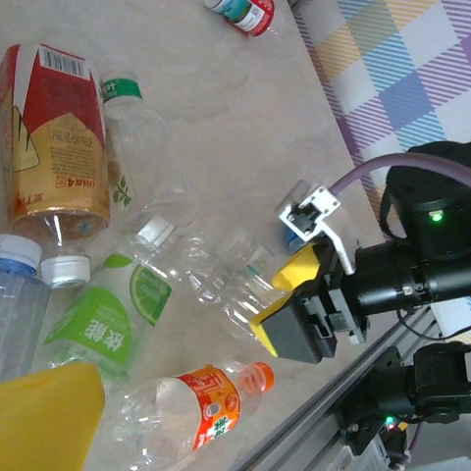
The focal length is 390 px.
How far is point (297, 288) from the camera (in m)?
0.305
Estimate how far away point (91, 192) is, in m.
0.278
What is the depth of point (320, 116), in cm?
73.6
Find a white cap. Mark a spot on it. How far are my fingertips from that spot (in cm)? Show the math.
Where the fingertips would meet: pixel (295, 382), depth ~ 9.3 cm
White cap: pixel (67, 270), depth ~ 26.7 cm
Ahead = object depth - fingertip depth = 26.7 - 9.3 = 17.4 cm
Right of the fingertips ~ -15.7 cm
Down from the fingertips ~ -1.2 cm
Distance = sqrt(ahead**2 + right**2 + down**2) = sqrt(17.4**2 + (-15.7)**2 + (-1.2)**2) = 23.5 cm
